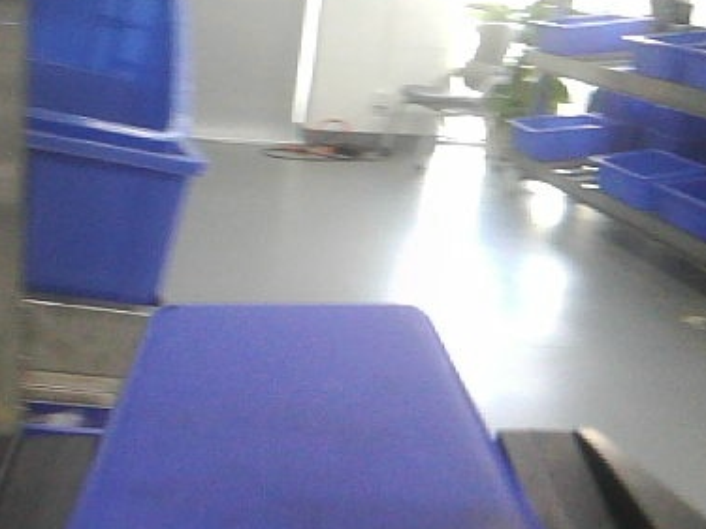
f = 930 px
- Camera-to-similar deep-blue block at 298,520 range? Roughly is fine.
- About 0.08 m
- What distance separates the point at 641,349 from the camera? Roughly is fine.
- About 2.81 m
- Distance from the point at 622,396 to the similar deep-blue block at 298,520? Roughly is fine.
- About 2.52 m
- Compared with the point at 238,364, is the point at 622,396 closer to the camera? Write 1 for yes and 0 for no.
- 0
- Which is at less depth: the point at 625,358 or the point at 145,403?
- The point at 145,403
